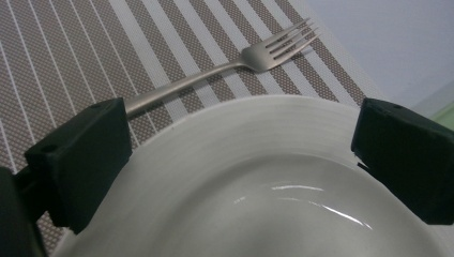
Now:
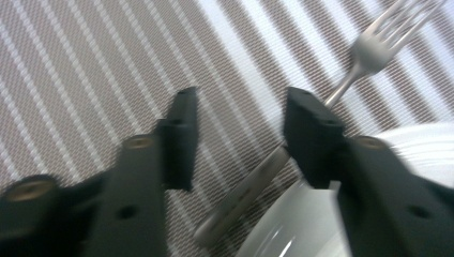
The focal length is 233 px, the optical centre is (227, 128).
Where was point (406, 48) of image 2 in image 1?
[290, 64]
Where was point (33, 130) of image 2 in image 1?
out of view
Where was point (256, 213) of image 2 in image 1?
hidden
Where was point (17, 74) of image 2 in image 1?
out of view
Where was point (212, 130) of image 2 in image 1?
hidden
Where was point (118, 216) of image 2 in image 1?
on the gripper
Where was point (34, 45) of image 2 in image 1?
out of view
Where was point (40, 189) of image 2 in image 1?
on the gripper
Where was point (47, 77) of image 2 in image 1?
out of view
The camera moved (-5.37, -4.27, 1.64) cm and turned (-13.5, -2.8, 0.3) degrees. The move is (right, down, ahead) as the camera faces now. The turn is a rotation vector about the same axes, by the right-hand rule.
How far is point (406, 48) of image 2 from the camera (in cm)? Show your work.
In image 1: (290, 64)
Lens distortion: small
With the camera's turn undone = (290, 64) rotated by (13.5, 2.8, -0.3) degrees = (309, -2)
Parallax in x = 309 - 406 = -97 px
Pixels from centre = 309 - 227 = 82 px
Depth = (focal length * move right - pixels from centre * move ahead) / parallax = (233 * (-5.37) - 82 * 1.64) / (-97) = (-1251.21 - 134.48) / (-97) = -1385.69 / (-97) = 14.3 cm
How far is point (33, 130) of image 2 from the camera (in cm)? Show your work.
In image 1: out of view, so can't triangulate
Depth ≈ 11.9 cm
